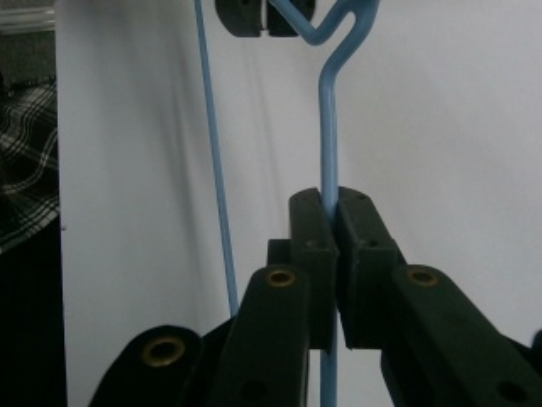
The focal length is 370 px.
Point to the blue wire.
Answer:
[327,128]

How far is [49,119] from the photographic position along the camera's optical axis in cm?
34.4

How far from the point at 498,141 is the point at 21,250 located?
37.3cm

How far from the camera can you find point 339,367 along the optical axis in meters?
0.21

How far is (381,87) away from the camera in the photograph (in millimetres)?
298

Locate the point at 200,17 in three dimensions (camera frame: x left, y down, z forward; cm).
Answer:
(5.8, -15.5, 31.1)

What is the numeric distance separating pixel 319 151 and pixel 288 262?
193 mm

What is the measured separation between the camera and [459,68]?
0.31 meters

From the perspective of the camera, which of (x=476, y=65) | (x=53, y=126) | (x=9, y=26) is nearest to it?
(x=476, y=65)

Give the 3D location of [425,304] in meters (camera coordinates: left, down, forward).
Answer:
(-0.027, 0.018, 0.063)

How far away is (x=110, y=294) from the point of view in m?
0.22

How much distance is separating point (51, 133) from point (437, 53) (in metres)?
0.35

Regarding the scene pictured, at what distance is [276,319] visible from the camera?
61mm

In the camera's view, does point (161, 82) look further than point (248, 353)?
Yes

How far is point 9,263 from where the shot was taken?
0.26 meters

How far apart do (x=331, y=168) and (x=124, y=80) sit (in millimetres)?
233

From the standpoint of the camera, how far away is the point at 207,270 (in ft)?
0.76

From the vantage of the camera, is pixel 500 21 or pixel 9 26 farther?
pixel 9 26
